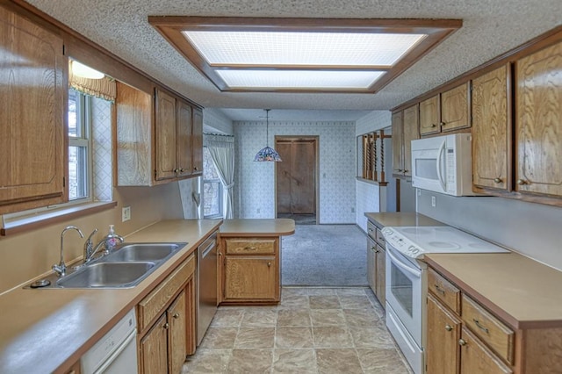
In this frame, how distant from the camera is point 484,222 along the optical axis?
8.76ft

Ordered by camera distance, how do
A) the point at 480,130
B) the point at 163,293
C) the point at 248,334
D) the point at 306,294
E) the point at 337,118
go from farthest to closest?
the point at 337,118
the point at 306,294
the point at 248,334
the point at 480,130
the point at 163,293

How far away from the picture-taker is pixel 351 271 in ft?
15.7

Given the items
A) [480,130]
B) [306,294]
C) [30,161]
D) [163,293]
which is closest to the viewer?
[30,161]

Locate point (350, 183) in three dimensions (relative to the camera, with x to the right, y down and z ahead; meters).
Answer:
(1.66, -0.09, 8.26)

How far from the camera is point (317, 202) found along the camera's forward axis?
834 cm

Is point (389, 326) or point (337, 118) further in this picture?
point (337, 118)

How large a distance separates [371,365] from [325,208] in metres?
5.82

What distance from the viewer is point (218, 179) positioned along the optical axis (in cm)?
698

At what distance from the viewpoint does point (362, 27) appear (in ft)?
5.28

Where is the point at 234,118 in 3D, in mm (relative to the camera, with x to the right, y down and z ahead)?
(-1021, -1507, 7699)

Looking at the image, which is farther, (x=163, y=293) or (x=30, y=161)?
(x=163, y=293)

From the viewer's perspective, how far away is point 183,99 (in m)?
3.35

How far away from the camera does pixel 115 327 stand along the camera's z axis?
1.41m

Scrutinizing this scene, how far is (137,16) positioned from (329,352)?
2.60m

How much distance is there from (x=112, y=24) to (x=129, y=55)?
18.9 inches

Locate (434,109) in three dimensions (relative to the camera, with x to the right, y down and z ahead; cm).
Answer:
(132, -67, 299)

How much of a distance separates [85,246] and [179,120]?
150 centimetres

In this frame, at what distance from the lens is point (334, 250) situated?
233 inches

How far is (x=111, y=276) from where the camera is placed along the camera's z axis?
2.16m

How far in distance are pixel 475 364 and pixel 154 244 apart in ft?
6.89

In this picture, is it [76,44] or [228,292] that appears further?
[228,292]

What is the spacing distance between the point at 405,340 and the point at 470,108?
68.8 inches
